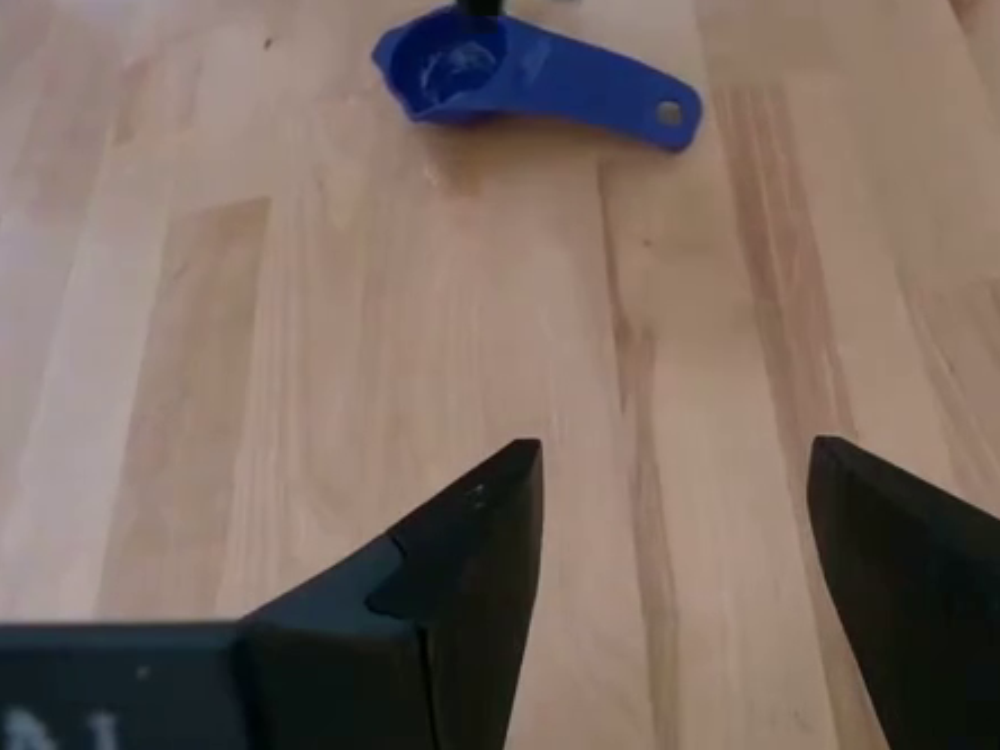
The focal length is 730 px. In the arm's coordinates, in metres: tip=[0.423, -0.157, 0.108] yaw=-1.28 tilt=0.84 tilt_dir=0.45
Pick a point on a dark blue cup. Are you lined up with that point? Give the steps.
Dark blue cup: at (523, 79)
Going straight down, the gripper lands at: (716, 599)
Gap right in the picture ≈ -0.057 m
Gap up in the picture ≈ 0.180 m
Picture right, in the arm's axes = (cos(yaw), sin(yaw)) = (cos(-1.28), sin(-1.28)) = (0.287, -0.958)
Picture up, in the arm's axes = (-sin(yaw), cos(yaw)) = (0.958, 0.287)
Move = gap right · picture right + gap up · picture up = -0.057 · (0.287, -0.958) + 0.180 · (0.958, 0.287) = (0.156, 0.106) m
Target = tip + move = (0.423, -0.157) + (0.156, 0.106) = (0.579, -0.051) m
Length of the move = √(0.156² + 0.106²) = 0.189 m
Lined up (within 0.02 m)? 0.189 ≥ 0.02, so no
